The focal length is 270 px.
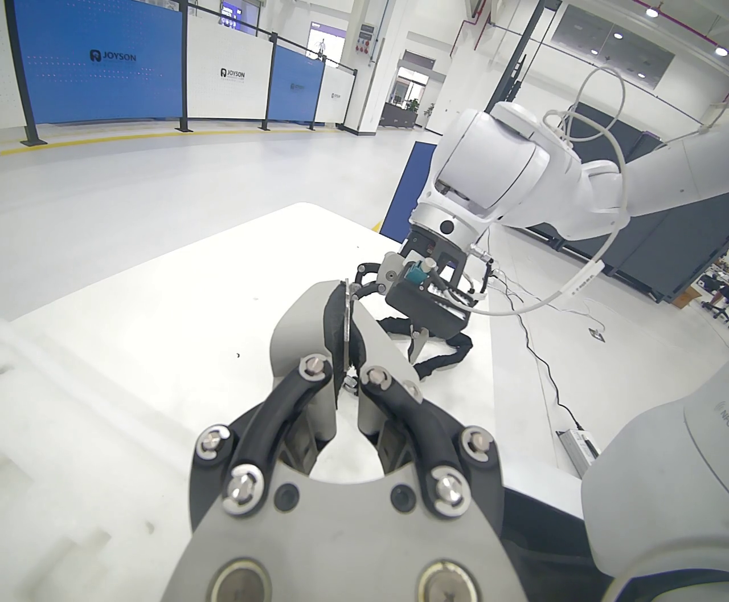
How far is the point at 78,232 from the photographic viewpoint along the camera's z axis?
1289mm

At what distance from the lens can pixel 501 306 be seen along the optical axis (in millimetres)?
1956

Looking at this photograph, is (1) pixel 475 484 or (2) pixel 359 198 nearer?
(1) pixel 475 484

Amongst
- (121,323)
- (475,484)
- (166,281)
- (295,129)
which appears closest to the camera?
(475,484)

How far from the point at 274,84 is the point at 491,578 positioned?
187.72 inches

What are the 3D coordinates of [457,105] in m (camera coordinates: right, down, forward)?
(2.404, -4.405, 5.784)

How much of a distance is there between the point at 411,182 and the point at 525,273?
210.0 cm

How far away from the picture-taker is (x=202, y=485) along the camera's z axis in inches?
2.48

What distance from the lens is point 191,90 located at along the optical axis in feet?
8.89

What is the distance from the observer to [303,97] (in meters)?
4.10

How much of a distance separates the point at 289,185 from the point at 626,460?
2.76 meters

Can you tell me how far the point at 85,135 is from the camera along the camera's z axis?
205.3 cm

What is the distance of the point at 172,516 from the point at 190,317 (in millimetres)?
238

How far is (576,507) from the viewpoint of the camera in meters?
0.58

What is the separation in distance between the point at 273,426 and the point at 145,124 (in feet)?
12.37

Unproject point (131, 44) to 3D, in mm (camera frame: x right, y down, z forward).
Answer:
(-1793, -2160, 1998)

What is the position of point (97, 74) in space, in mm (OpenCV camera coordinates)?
(-1998, -1834, 1919)

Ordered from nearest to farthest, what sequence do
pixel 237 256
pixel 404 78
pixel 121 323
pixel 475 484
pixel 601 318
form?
pixel 475 484
pixel 121 323
pixel 237 256
pixel 601 318
pixel 404 78

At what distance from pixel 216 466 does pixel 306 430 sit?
27 mm

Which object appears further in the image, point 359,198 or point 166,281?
point 359,198

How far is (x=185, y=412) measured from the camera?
0.28 meters

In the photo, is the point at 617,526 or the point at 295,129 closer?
the point at 617,526

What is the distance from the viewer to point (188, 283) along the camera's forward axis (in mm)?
421
